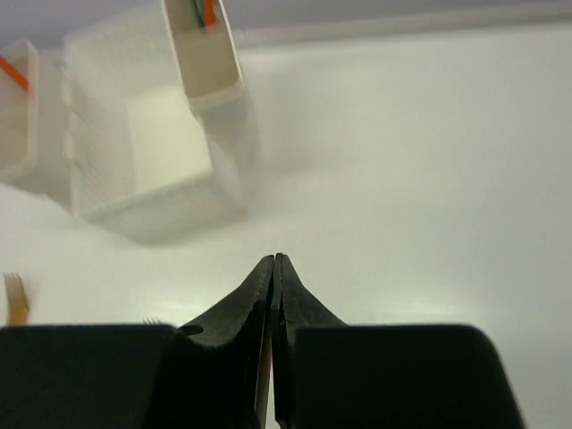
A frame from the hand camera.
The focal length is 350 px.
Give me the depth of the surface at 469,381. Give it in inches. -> 1.2 inches
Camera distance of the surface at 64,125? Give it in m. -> 0.309 meters
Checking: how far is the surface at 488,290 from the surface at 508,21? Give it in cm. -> 30.7 centimeters
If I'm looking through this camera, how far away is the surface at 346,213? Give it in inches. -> 13.6 inches
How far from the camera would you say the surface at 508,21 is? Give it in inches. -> 15.4 inches
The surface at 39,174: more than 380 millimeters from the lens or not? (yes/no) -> no
